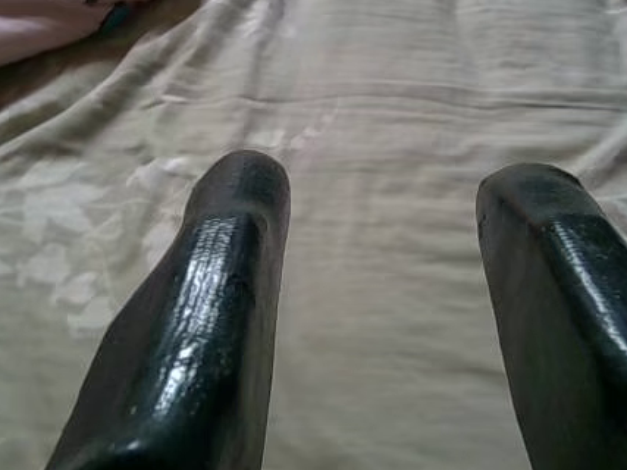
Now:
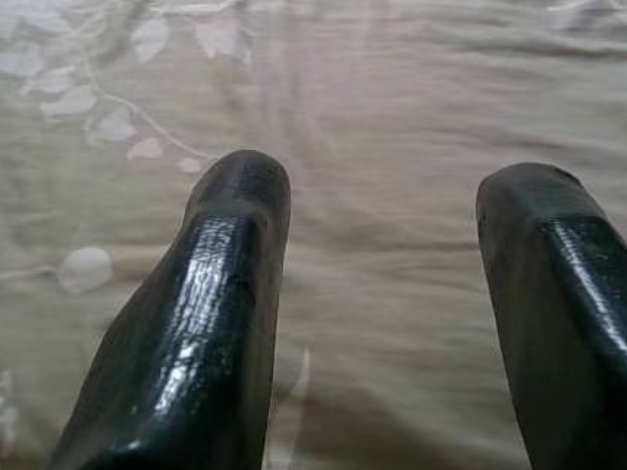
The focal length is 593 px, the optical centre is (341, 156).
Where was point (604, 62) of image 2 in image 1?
hidden
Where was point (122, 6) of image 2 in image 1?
[135, 210]
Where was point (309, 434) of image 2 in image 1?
out of view
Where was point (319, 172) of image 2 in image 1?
[295, 397]
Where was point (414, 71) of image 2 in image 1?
[385, 284]
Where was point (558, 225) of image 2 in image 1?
on the gripper
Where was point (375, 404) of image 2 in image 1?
out of view
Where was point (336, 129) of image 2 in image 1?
[313, 351]
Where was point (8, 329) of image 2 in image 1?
out of view
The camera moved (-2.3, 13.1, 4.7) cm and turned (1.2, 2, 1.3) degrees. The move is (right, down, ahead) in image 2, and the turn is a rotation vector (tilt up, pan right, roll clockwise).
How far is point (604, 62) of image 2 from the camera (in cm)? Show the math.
Same point in image 1: hidden, so can't triangulate
Estimated depth ~ 32.7 cm
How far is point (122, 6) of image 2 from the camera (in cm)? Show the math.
Same point in image 1: (135, 210)
Lens distortion: small
With the camera's turn undone = (135, 210) rotated by (-1.2, -2, -1.3) degrees = (112, 228)
Parallax in y = 228 - 6 = 222 px
Pixels from centre = 228 - 156 = 72 px
Depth = (focal length * move down - pixels from centre * move ahead) / parallax = (593 * 13.1 - 72 * 4.7) / 222 = (7768.3 - 338.4) / 222 = 7429.9 / 222 = 33.5 cm
